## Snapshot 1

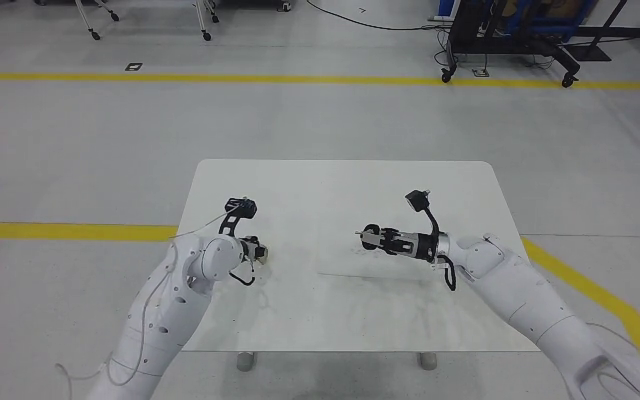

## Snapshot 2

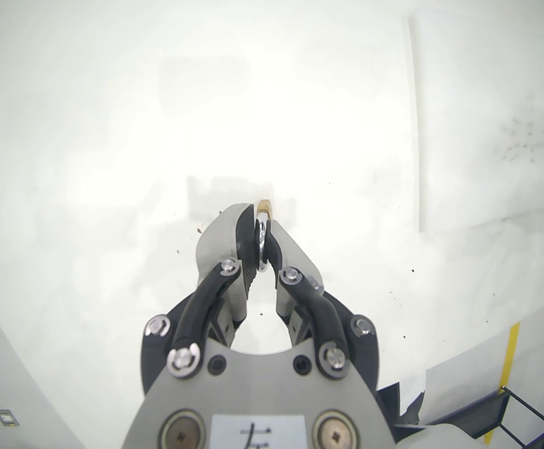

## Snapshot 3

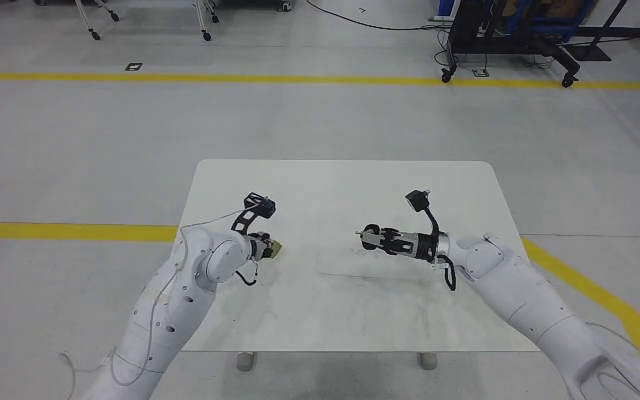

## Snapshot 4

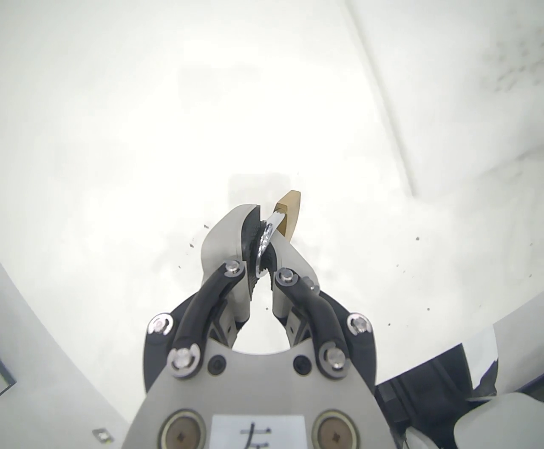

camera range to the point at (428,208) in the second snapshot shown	19.2 cm.
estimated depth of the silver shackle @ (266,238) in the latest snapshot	11.0 cm.
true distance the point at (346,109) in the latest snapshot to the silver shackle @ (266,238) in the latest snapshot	13.5 cm.
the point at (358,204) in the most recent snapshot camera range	18.3 cm.
